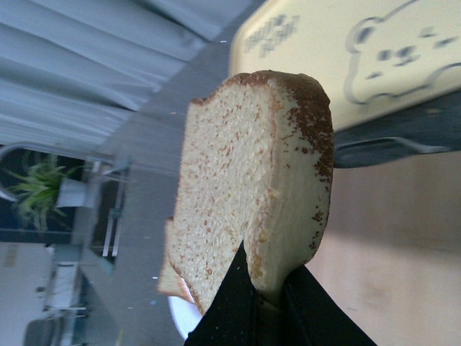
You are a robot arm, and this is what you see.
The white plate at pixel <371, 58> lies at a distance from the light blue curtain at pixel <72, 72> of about 27.9 inches.
